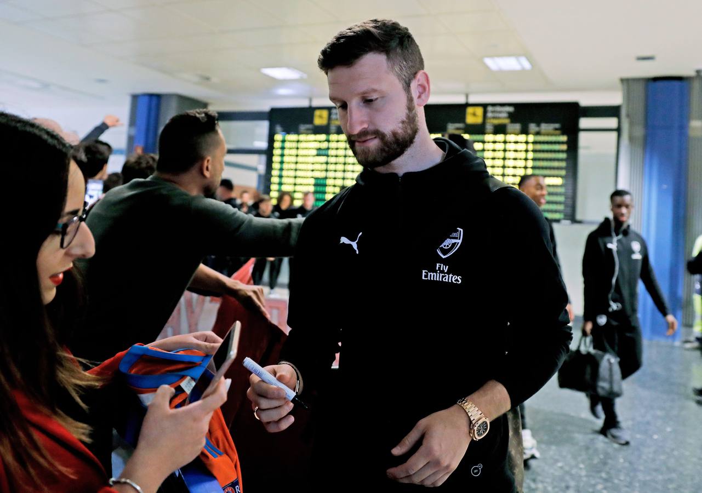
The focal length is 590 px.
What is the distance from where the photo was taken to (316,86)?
9.43 m

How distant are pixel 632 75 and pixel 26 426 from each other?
334 inches

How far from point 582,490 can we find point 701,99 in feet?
21.4

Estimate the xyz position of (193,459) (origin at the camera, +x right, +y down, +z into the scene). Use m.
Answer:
(-0.26, 0.36, 0.99)

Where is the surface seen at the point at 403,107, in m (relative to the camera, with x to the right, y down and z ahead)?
(0.12, -0.32, 1.35)

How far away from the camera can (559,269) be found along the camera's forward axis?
1309 millimetres

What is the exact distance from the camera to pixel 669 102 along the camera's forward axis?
772 centimetres

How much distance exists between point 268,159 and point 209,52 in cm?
221

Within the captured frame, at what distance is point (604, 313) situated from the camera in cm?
431

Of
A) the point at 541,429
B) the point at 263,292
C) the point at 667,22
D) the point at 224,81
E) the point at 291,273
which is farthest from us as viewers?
the point at 224,81

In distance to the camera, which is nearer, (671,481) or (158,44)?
(671,481)

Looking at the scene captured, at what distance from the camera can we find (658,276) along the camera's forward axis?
775 cm

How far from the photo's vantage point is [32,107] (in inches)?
548

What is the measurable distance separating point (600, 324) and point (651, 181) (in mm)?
4329

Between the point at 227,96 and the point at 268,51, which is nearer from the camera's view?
the point at 268,51

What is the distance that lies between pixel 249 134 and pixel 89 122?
188 inches

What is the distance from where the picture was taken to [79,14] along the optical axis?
21.8 feet

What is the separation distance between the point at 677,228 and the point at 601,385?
4.83m

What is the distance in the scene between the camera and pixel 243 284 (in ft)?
7.45

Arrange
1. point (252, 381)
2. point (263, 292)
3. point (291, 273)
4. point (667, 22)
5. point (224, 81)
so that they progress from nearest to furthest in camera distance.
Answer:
point (252, 381) → point (291, 273) → point (263, 292) → point (667, 22) → point (224, 81)

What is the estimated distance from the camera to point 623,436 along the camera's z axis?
3.89 m

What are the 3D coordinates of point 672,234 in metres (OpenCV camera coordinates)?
(4.23, -0.16, 7.71)

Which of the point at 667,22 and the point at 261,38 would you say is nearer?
the point at 667,22
